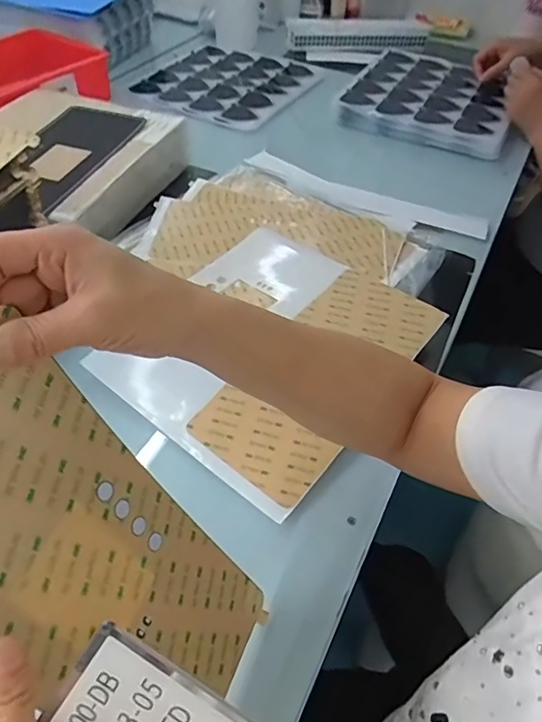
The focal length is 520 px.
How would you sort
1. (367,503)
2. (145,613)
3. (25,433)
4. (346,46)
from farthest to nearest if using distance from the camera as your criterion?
(346,46) > (367,503) > (145,613) > (25,433)

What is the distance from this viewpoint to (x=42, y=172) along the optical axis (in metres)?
0.665

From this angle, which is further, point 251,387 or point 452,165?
point 452,165

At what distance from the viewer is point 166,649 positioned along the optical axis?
12.87 inches

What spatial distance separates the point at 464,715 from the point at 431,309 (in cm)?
40.6

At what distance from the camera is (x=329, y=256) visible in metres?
0.645

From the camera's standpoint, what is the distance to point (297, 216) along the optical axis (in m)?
0.702

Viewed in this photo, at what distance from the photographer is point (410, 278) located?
0.621 m

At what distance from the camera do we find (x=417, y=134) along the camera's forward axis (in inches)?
34.94

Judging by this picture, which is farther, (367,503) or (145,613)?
(367,503)

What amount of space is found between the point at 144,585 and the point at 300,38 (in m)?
1.244

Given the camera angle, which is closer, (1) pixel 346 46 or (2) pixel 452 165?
(2) pixel 452 165

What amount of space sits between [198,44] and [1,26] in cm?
42.3

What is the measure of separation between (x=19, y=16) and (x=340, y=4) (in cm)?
81.4

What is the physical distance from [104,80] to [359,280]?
655 mm

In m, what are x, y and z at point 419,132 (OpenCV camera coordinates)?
(0.255, -0.393, 0.886)

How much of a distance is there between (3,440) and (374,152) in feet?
3.024

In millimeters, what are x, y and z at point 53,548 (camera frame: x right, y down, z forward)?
(-115, 99, 271)

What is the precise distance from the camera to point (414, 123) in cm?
89.6

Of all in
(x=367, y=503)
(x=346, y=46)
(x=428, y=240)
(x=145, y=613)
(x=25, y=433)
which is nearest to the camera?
(x=25, y=433)

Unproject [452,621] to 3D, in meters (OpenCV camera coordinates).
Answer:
(0.284, 0.408, 0.807)

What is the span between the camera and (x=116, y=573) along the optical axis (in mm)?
302

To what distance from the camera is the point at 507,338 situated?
101.2 cm
